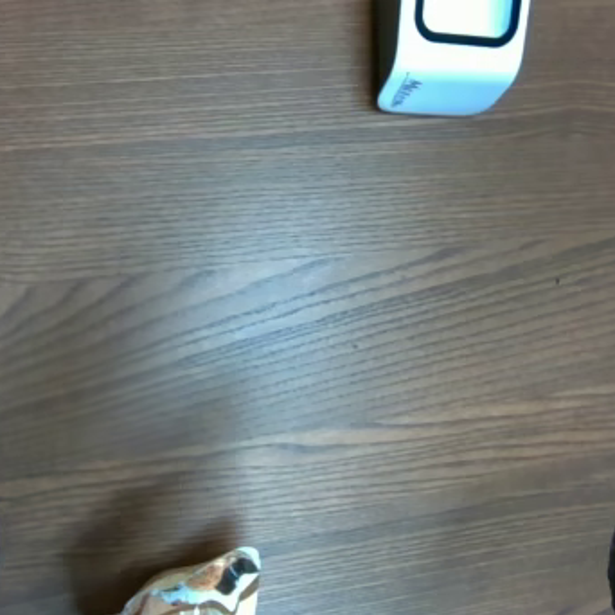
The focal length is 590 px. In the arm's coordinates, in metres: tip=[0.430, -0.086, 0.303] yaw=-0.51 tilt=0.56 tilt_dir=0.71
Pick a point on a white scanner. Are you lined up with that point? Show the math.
White scanner: pixel (450, 42)
Going straight down, the gripper lands at: (198, 403)
Error right in the picture ~ 0.153 m
Error up in the picture ~ 0.236 m
Picture right, in the arm's axes = (cos(yaw), sin(yaw)) = (cos(-0.51), sin(-0.51)) = (0.873, -0.488)
Picture up, in the arm's axes = (-sin(yaw), cos(yaw)) = (0.488, 0.873)
Move = error right * picture right + error up * picture up = 0.153 * (0.873, -0.488) + 0.236 * (0.488, 0.873) = (0.249, 0.131) m
Goal = tip + move = (0.430, -0.086) + (0.249, 0.131) = (0.679, 0.045) m
Distance to move = sqrt(0.249**2 + 0.131**2) = 0.281 m
Lined up (within 0.02 m)? 0.281 >= 0.02, so no
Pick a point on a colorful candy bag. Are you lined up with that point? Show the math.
Colorful candy bag: pixel (191, 610)
Going straight down, the gripper lands at: (198, 403)
Error right in the picture ~ -0.005 m
Error up in the picture ~ -0.118 m
Picture right, in the arm's axes = (cos(yaw), sin(yaw)) = (cos(-0.51), sin(-0.51)) = (0.873, -0.488)
Picture up, in the arm's axes = (-sin(yaw), cos(yaw)) = (0.488, 0.873)
Move = error right * picture right + error up * picture up = -0.005 * (0.873, -0.488) + (-0.118) * (0.488, 0.873) = (-0.062, -0.101) m
Goal = tip + move = (0.430, -0.086) + (-0.062, -0.101) = (0.368, -0.187) m
Distance to move = sqrt((-0.062)**2 + (-0.101)**2) = 0.119 m
Lined up (within 0.02 m)? 0.119 >= 0.02, so no
